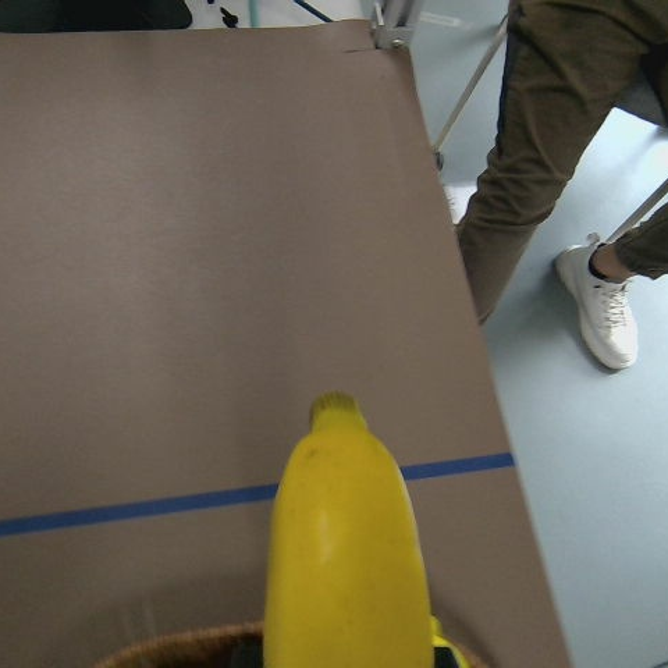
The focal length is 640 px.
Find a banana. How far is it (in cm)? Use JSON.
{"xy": [347, 597], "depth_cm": 12.7}
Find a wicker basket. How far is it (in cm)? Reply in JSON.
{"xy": [205, 647], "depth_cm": 37.5}
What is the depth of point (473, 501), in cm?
44.9
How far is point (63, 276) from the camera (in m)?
0.477
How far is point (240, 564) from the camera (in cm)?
42.5
